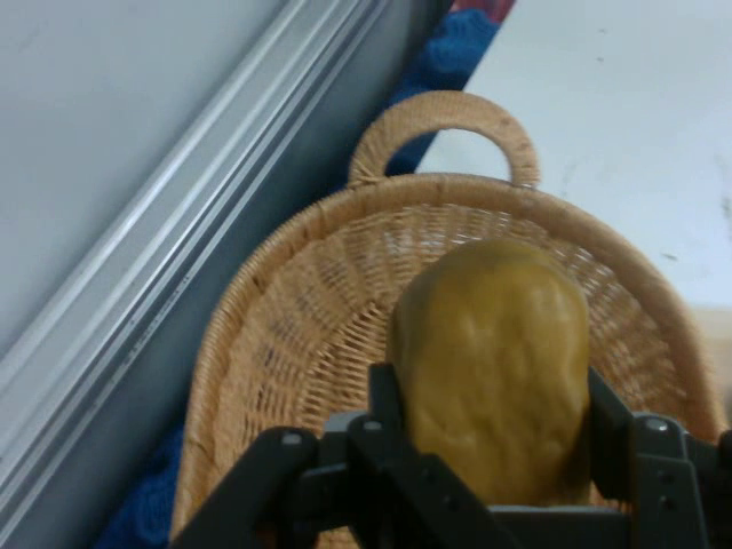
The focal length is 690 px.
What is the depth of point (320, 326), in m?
0.421
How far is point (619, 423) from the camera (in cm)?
14.7
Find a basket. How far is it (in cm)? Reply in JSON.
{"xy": [287, 333], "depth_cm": 40.6}
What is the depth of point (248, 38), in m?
0.607
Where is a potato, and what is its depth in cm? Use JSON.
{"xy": [494, 366], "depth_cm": 15.2}
